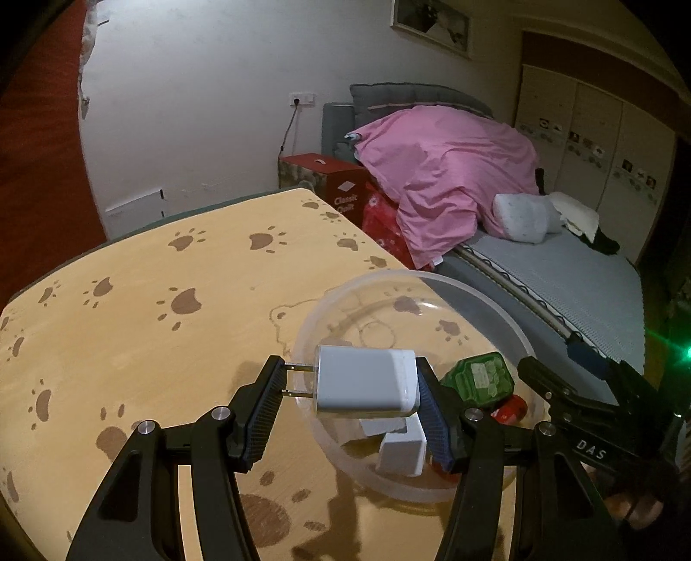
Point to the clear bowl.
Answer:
[488,302]

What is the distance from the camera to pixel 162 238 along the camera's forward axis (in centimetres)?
35.3

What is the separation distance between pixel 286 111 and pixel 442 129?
0.95m

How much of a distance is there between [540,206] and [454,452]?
5.167 feet

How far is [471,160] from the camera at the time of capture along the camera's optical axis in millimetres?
1002

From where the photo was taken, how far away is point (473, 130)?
1.16 meters

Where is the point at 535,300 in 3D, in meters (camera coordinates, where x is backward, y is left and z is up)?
(-0.839, -0.727, -0.028)

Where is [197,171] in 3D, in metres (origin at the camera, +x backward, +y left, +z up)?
(-1.295, 0.893, 0.726)

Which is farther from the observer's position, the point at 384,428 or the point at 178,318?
the point at 178,318

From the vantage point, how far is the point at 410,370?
105 millimetres

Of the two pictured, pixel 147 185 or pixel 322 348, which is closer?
pixel 322 348

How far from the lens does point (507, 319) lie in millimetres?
244

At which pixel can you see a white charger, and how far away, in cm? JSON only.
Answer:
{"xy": [367, 385], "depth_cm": 10.0}

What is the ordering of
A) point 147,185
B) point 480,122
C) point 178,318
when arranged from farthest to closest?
1. point 480,122
2. point 147,185
3. point 178,318

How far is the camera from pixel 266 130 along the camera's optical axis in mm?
1378

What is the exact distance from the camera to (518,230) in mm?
1065

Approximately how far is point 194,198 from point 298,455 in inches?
65.61

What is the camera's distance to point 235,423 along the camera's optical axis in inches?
2.83

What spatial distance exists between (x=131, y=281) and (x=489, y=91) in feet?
11.21
